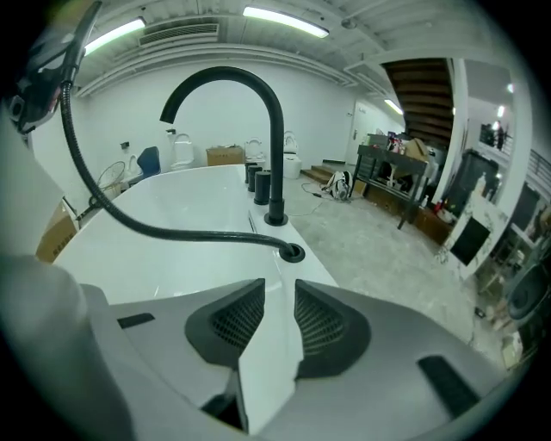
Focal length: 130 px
Estimate the distance that separates the point at (373, 261) and the point at (398, 193). [feet] Leave out the unit.
Answer:
3.9
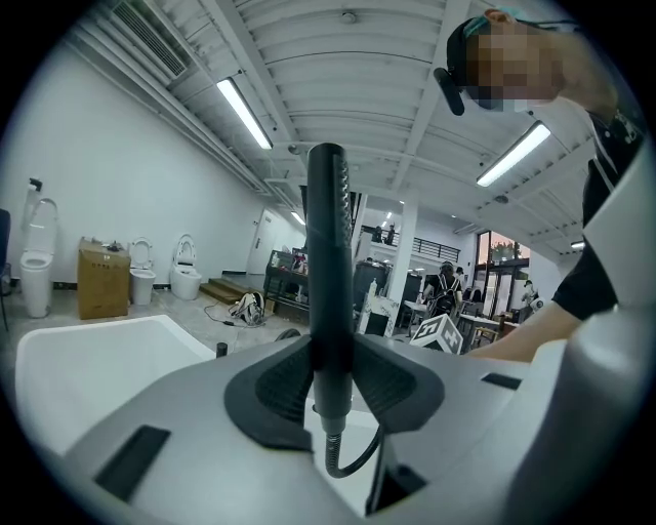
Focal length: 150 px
Estimate the distance that separates the point at (286, 238) and the point at (418, 131). [feet] Leave out the unit.
Answer:
15.8
